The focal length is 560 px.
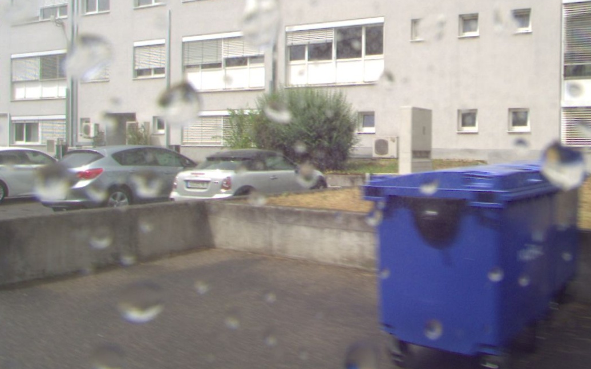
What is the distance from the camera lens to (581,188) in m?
4.90

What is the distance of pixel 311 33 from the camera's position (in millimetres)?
21143

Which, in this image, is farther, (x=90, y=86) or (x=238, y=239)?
(x=90, y=86)

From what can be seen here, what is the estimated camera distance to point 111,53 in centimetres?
2680

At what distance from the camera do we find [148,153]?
12727 mm

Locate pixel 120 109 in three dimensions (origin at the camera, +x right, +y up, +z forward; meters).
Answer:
(-7.98, 3.38, 26.80)

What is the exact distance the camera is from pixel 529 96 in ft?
55.5

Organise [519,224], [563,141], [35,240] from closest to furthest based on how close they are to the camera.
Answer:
[519,224] < [35,240] < [563,141]

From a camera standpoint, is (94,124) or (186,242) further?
(94,124)

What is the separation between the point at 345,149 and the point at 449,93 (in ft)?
16.1

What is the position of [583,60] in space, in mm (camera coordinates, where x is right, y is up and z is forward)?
(8766, 3620, 16012)

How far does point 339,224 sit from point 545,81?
1265 cm

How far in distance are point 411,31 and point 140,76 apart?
42.5 feet

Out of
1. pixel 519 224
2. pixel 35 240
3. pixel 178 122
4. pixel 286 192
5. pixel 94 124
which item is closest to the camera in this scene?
pixel 519 224

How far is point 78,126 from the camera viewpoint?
28.1 meters

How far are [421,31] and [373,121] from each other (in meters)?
3.51

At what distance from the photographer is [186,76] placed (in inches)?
971

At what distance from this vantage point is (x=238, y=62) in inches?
1118

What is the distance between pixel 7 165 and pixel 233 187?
318 inches

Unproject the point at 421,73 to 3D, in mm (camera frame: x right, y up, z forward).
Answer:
(4361, 3672, 18811)

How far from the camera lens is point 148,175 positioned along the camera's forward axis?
12534 mm

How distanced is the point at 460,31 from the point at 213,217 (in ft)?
42.8

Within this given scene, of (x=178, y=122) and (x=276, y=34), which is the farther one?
(x=178, y=122)
